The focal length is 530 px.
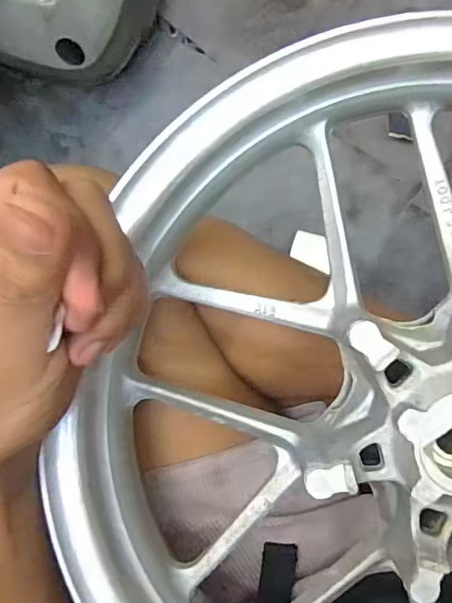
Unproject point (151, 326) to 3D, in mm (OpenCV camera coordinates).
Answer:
(-42, 15, 321)

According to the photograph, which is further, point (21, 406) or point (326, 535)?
point (326, 535)

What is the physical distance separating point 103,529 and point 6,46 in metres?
0.38

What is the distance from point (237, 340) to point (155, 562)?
141mm

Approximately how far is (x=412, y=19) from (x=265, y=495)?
25.1 cm

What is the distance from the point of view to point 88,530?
0.855ft

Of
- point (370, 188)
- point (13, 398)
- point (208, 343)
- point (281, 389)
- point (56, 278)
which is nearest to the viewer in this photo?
point (56, 278)

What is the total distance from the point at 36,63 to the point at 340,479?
1.356 feet

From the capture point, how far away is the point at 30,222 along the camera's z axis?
0.491 feet

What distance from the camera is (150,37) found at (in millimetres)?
498

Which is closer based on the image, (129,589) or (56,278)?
(56,278)

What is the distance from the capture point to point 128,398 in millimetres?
282

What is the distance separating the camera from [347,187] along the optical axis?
19.02 inches

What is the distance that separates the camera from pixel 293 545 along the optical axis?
1.172 ft

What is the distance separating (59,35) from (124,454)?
332 millimetres

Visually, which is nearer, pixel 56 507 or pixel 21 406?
pixel 21 406

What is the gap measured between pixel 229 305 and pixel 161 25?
1.137ft

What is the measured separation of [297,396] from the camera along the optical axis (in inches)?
15.56

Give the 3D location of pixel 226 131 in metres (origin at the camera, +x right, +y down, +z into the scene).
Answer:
(0.002, -0.081, 0.257)

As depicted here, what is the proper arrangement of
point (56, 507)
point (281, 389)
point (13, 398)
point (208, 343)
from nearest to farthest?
point (13, 398) → point (56, 507) → point (208, 343) → point (281, 389)

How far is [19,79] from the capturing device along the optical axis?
51.1cm

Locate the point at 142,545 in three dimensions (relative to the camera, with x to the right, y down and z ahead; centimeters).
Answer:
(-4.1, 12.5, 28.1)

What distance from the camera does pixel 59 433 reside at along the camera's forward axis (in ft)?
0.84
